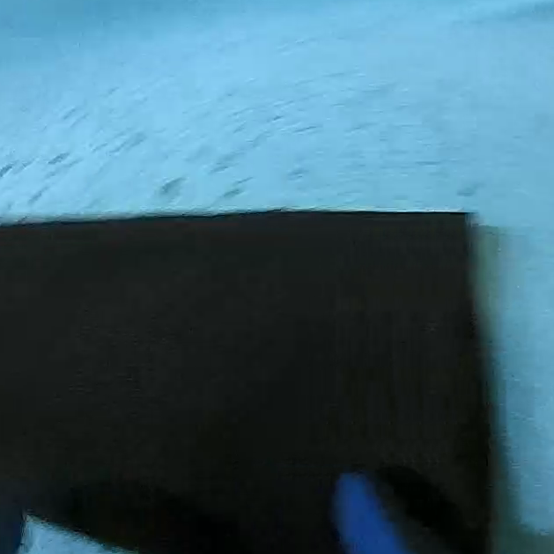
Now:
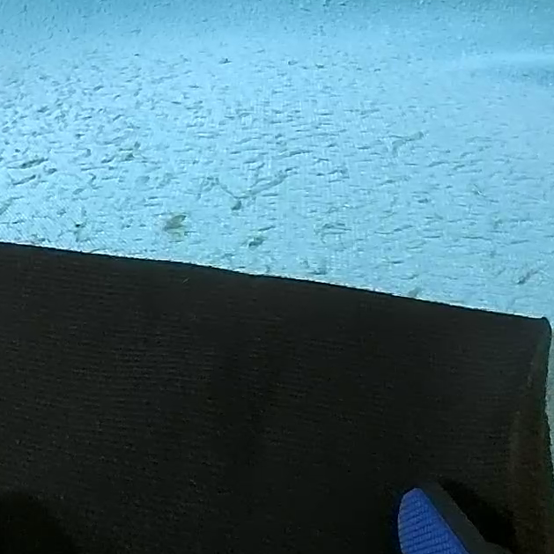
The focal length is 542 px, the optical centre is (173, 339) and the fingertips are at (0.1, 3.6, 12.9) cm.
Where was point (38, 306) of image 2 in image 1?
[60, 269]
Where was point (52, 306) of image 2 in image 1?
[71, 268]
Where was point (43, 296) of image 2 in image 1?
[64, 261]
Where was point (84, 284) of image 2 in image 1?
[92, 244]
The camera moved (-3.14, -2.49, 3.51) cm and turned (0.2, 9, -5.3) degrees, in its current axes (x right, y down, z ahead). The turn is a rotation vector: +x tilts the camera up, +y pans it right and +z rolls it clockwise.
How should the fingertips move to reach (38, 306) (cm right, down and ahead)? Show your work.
Match in image 1: (60, 269)
Lens distortion: small
With the camera's turn undone = (60, 269) rotated by (-0.2, -9, 5.3) degrees = (-25, 253)
Parallax in x = -25 - 38 = -63 px
Pixels from centre = -25 - 173 = -198 px
Depth = (focal length × move right - pixels from centre × move ahead) / parallax = (542 × (-3.14) - (-198) × 3.51) / (-63) = (-1701.88 - (-694.98)) / (-63) = -1006.9 / (-63) = 16.0 cm
Right of the camera = (x - centre x) × depth / focal length = (38 - 173) × 16.0 / 542 = -4.0 cm
Down from the camera = (y - centre y) × depth / focal length = (306 - 339) × 16.0 / 542 = -1.0 cm
Offset = (right, down, depth) - fingertips = (-4.0, -1.0, 16.0) - (0.1, 3.6, 12.9) = (-4.1, -4.6, 3.1) cm
Between the fingers? no
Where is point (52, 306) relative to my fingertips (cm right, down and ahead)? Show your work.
Match in image 1: (71, 268)
Lens distortion: small
With the camera's turn undone = (71, 268) rotated by (-0.2, -9, 5.3) degrees = (-13, 253)
Parallax in x = -13 - 52 = -65 px
Pixels from centre = -13 - 173 = -186 px
Depth = (focal length × move right - pixels from centre × move ahead) / parallax = (542 × (-3.14) - (-186) × 3.51) / (-65) = (-1701.88 - (-652.86)) / (-65) = -1049.02 / (-65) = 16.1 cm
Right of the camera = (x - centre x) × depth / focal length = (52 - 173) × 16.1 / 542 = -3.6 cm
Down from the camera = (y - centre y) × depth / focal length = (306 - 339) × 16.1 / 542 = -1.0 cm
Offset = (right, down, depth) - fingertips = (-3.6, -1.0, 16.1) - (0.1, 3.6, 12.9) = (-3.7, -4.6, 3.2) cm
Between the fingers? no
